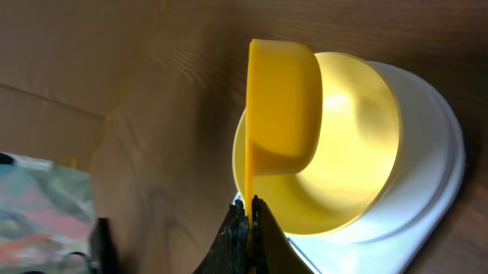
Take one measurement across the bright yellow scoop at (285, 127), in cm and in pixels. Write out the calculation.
Physical span ~ 3.1 cm
Edge pixels: (246, 126), (320, 128)
Span in the image = sqrt((320 - 246)**2 + (128 - 126)**2) = 74 px
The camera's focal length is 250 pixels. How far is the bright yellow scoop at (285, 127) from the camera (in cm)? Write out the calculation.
Depth = focal length * physical span / span in the image = 250 * 3.1 / 74 = 10.5 cm
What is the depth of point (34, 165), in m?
0.788
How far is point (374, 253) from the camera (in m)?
0.161
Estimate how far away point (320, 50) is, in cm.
27.4
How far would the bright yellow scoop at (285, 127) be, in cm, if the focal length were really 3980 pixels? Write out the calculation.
Depth = focal length * physical span / span in the image = 3980 * 3.1 / 74 = 166.7 cm
